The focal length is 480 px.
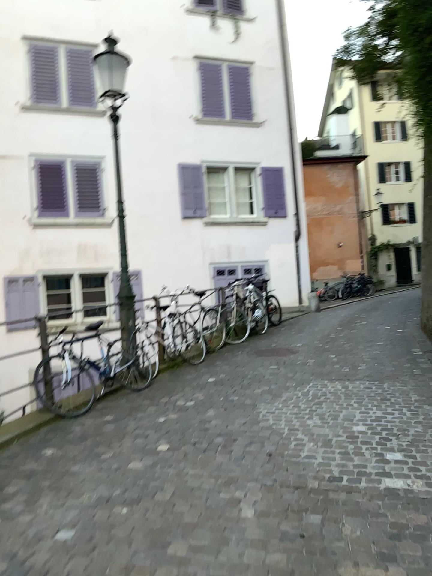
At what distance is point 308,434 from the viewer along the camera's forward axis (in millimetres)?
3676

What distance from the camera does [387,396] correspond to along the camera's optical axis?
4488 mm

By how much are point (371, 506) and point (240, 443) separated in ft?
3.86

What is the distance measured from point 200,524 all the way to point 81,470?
1.12 metres

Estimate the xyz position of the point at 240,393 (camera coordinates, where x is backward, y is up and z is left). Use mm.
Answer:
(-4859, -1131, -260)

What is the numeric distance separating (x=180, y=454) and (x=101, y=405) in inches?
62.4

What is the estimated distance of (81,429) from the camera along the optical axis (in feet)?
13.3

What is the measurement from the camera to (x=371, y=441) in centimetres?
348

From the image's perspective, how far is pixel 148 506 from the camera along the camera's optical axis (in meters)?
2.70

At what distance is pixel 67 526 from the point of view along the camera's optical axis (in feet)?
8.30

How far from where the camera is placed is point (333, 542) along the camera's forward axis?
7.50 ft

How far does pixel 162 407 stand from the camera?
459 cm

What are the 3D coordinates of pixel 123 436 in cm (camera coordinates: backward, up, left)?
(-386, -124, 73)

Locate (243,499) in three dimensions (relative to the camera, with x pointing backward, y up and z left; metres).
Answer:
(-2.73, -1.23, -0.16)

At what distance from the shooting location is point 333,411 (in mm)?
4148
